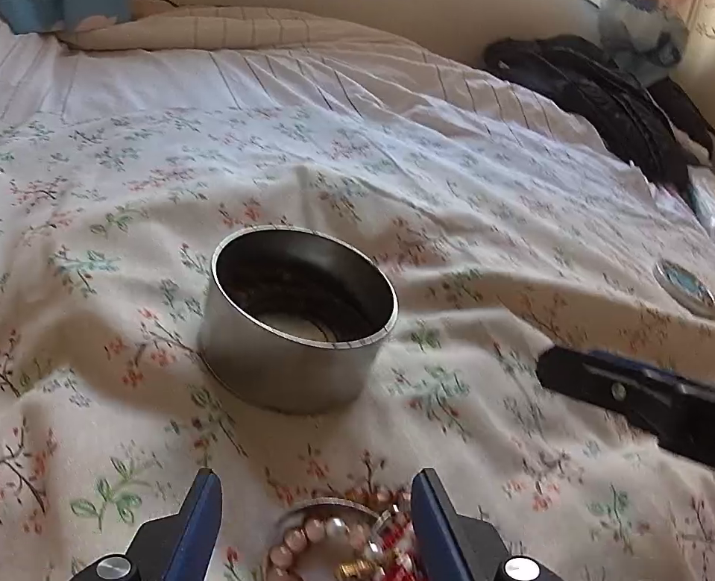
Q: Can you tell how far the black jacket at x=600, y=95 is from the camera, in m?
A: 0.886 metres.
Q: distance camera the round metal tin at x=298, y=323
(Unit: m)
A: 0.272 metres.
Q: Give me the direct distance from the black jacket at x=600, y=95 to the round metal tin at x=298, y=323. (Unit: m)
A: 0.984 metres.
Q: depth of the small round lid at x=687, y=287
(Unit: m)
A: 0.451 metres.
